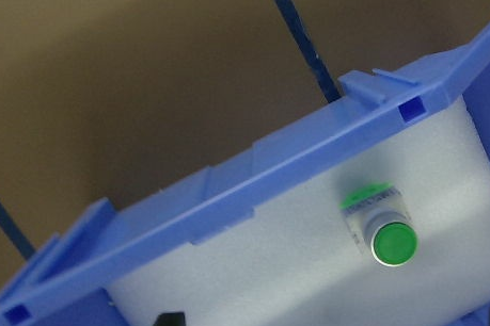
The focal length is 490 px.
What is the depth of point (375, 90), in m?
0.268
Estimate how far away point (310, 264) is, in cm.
35.2
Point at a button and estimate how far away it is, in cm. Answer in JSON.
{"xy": [386, 239], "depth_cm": 31.0}
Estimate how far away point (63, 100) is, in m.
0.326
